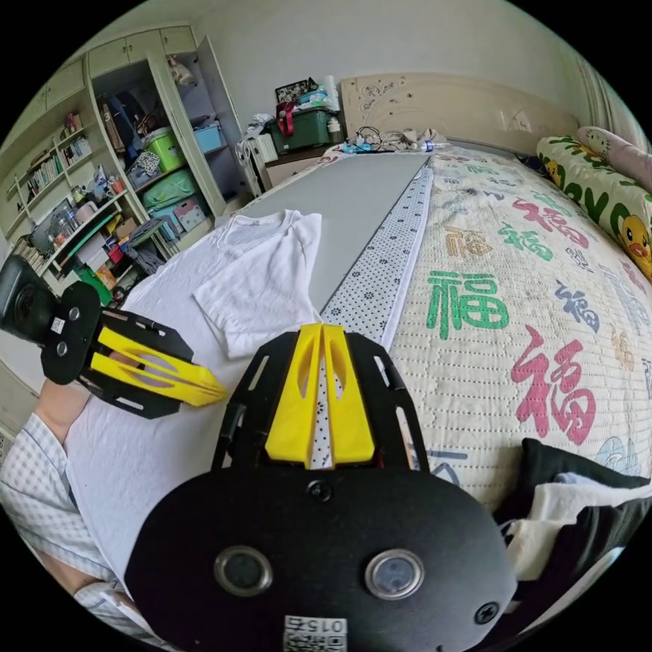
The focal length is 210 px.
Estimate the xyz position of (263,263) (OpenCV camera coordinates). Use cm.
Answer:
(-13.4, -13.4, 43.1)

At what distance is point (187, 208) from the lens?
87.62 inches

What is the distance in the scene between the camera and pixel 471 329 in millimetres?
246

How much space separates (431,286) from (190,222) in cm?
314.3

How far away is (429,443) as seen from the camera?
18.1cm

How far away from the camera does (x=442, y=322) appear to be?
0.263 m

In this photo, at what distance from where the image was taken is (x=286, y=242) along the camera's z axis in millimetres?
467

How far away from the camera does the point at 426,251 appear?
364 mm

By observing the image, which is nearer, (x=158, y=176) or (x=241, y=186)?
(x=158, y=176)

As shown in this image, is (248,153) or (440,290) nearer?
(440,290)

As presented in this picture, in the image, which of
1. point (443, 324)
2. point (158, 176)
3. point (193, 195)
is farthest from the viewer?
point (193, 195)

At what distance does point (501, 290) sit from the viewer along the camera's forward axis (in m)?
0.270

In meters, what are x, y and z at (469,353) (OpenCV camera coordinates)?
(0.178, 0.033, 0.226)

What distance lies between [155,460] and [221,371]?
0.554ft

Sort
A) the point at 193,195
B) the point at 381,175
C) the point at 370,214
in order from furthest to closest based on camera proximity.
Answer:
the point at 193,195, the point at 381,175, the point at 370,214

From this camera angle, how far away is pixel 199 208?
2.353m

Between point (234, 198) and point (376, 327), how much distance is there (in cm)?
356.8

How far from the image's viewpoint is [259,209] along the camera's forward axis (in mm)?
727

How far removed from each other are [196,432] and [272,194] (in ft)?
3.244

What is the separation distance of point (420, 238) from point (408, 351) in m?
0.267

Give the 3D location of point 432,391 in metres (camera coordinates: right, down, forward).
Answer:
(0.121, 0.072, 0.214)

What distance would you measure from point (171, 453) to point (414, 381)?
0.326 metres

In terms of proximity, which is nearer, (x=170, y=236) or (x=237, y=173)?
(x=170, y=236)
